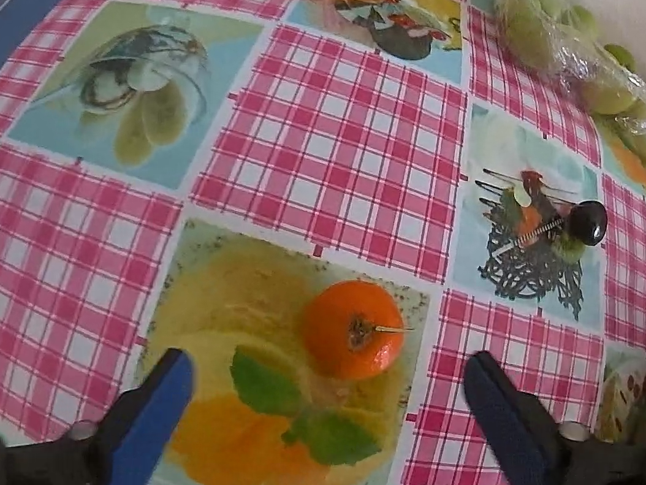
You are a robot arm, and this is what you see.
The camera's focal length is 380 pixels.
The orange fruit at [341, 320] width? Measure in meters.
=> Approximately 0.035 m.
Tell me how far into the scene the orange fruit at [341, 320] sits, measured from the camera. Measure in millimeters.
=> Approximately 127 mm.
